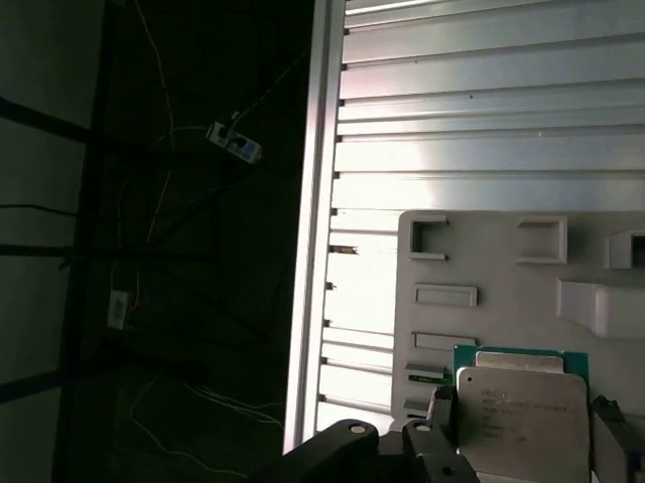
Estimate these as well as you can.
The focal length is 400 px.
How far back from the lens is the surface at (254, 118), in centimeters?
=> 130.4 centimeters
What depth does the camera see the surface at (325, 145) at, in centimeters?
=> 36.1 centimeters
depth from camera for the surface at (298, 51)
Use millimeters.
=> 1269 millimeters
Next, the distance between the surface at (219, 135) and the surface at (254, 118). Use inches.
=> 5.3 inches
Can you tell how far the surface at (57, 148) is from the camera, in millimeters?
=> 1397 millimeters
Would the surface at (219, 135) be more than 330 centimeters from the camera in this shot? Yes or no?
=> No
